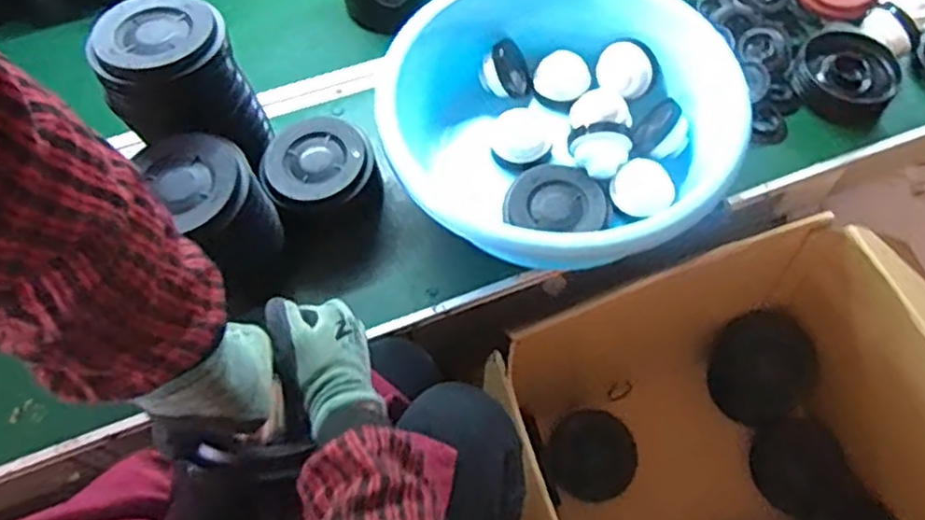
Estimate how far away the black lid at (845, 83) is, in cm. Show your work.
Opposite edges: (799, 50), (889, 105)
Actual size ≈ 13.7 cm
Size in the image = √((889 − 799)² + (105 − 50)²) = 105 px
Focal length ≈ 690 px
Depth = focal length × actual size / size in the image = 690 × 13.7 / 105 = 90.0 cm
